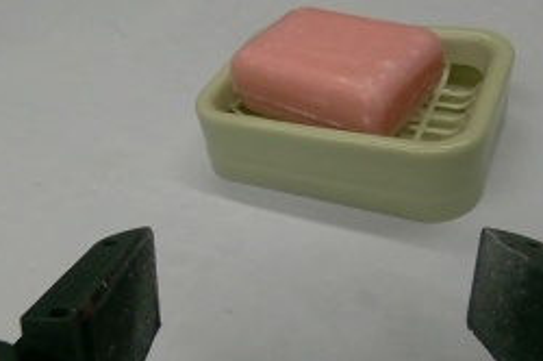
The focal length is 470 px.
Q: What's the real length of the soap, longest dimension? Give it in cm.
A: 8 centimeters.
